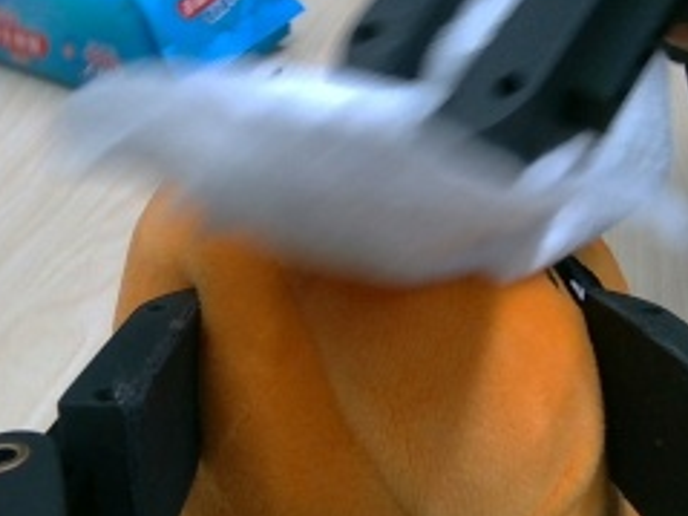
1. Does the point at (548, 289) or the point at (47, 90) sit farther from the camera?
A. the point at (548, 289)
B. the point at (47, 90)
B
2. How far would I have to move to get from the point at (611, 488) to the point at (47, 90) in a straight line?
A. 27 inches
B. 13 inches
B
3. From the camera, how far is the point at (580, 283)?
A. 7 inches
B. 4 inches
B
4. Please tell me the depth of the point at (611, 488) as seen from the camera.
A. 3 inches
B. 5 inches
A
